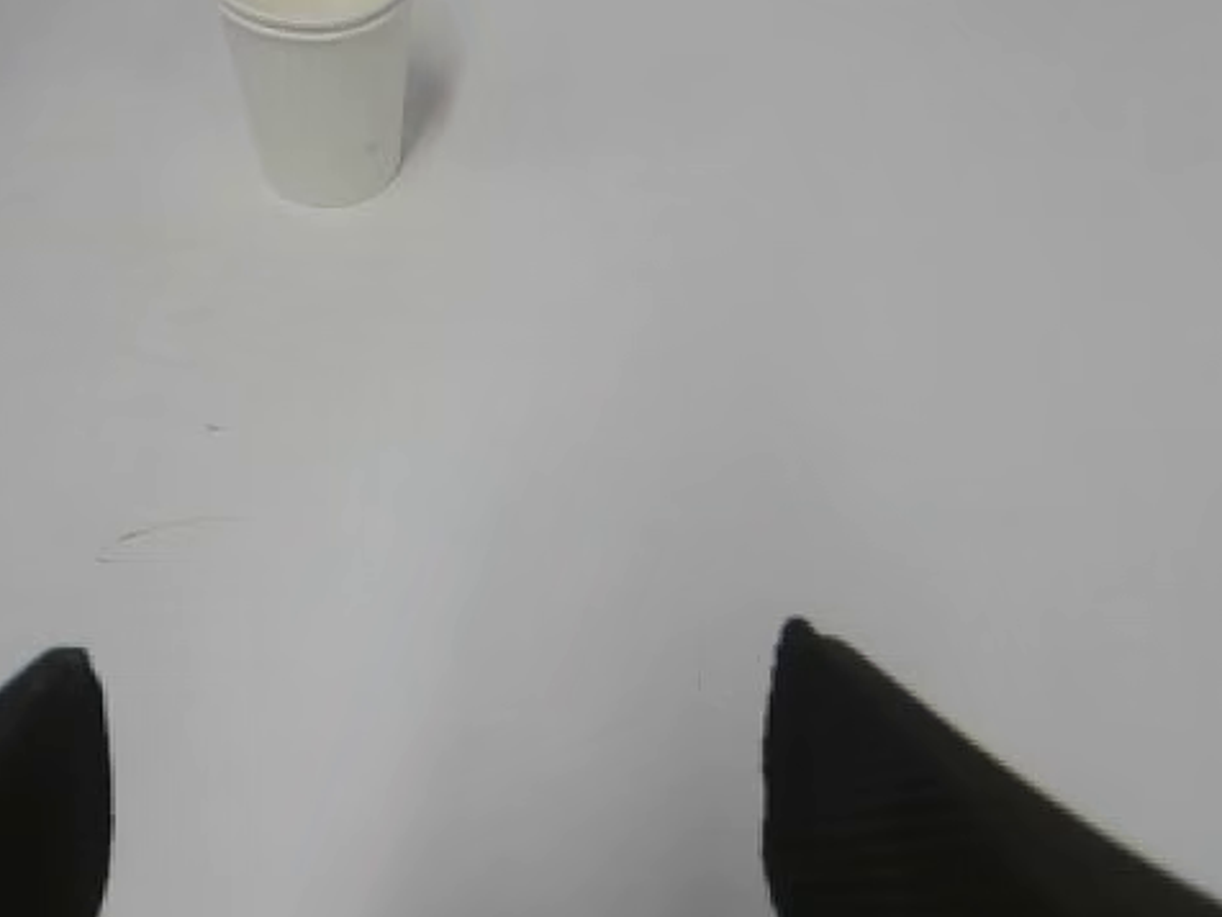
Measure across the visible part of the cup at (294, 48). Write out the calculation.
Real size ≈ 5.9 cm
Endpoints: (232, 48), (409, 48)
Apparent size = 409 - 232 = 177 px
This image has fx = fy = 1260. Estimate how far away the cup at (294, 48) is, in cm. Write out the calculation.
Depth = focal length × real size / apparent size = 1260 × 5.9 / 177 = 42.0 cm
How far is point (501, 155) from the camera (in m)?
0.491
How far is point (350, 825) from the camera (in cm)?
34.7
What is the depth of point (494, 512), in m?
0.402
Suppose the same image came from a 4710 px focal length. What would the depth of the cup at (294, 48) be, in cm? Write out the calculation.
Depth = focal length × real size / apparent size = 4710 × 5.9 / 177 = 157.0 cm
